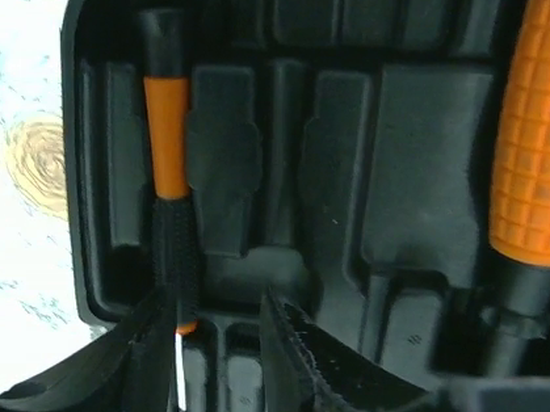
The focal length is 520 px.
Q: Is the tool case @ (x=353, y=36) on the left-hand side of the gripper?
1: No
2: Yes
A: 1: No
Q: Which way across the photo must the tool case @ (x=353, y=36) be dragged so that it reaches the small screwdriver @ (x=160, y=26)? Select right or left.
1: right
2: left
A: 2: left
